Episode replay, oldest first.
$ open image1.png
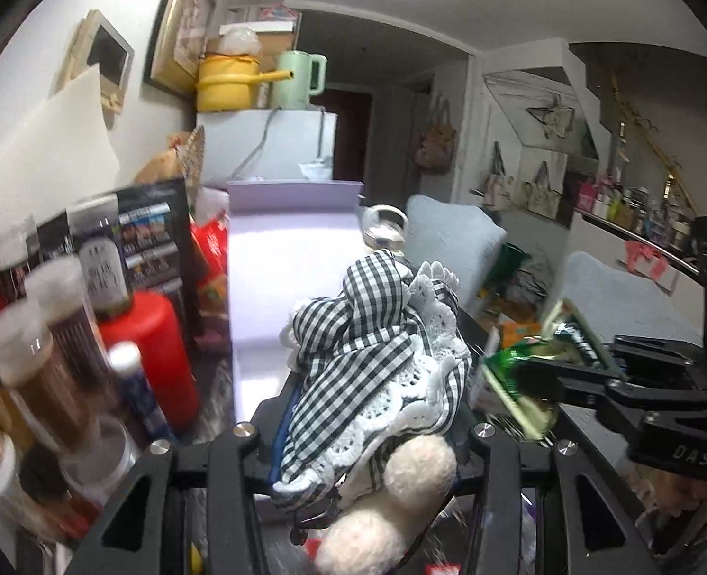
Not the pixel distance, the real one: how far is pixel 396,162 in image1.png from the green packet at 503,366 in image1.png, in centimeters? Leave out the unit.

344.3

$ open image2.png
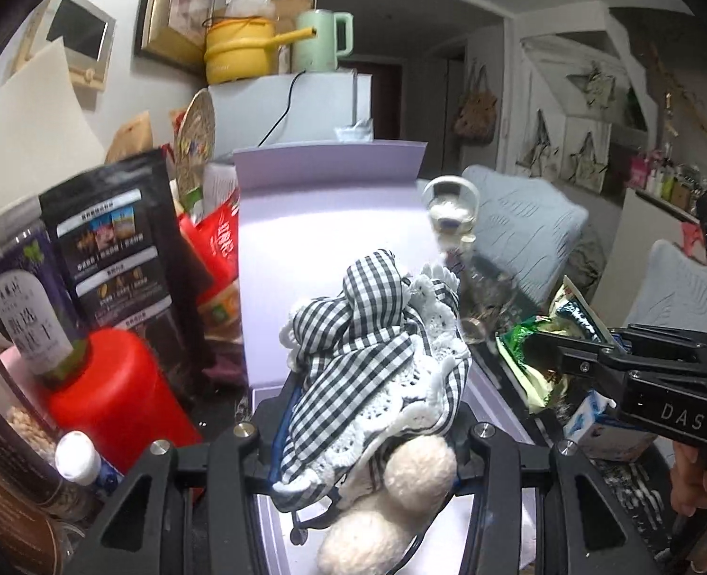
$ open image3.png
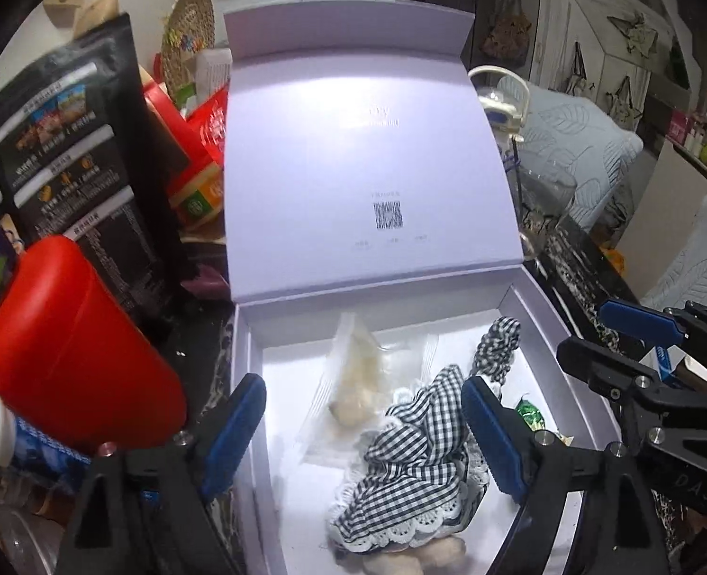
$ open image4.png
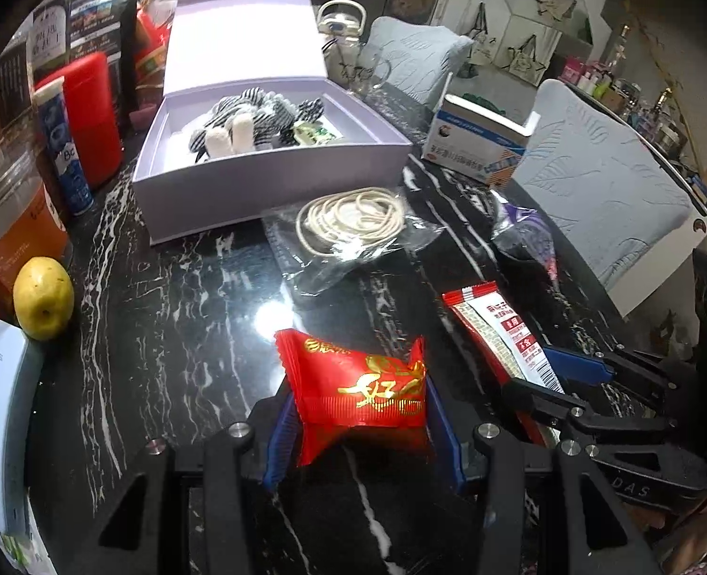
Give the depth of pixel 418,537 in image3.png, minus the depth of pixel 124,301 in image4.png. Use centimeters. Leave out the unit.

-6.2

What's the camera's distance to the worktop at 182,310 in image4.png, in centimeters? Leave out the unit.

16.0

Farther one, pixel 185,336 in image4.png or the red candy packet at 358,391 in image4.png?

pixel 185,336 in image4.png

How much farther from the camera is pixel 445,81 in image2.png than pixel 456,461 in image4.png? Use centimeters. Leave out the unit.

230.6

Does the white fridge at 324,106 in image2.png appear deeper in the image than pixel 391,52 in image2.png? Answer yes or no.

no

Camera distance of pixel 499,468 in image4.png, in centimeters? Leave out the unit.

5.7

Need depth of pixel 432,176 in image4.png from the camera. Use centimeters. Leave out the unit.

31.2

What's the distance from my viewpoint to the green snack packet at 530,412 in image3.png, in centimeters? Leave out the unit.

16.4

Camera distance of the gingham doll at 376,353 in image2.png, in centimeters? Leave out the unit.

8.1

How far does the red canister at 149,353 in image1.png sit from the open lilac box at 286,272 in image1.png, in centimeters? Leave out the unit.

23.7

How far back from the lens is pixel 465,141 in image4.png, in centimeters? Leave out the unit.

29.9

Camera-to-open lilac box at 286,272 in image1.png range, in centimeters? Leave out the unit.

42.6

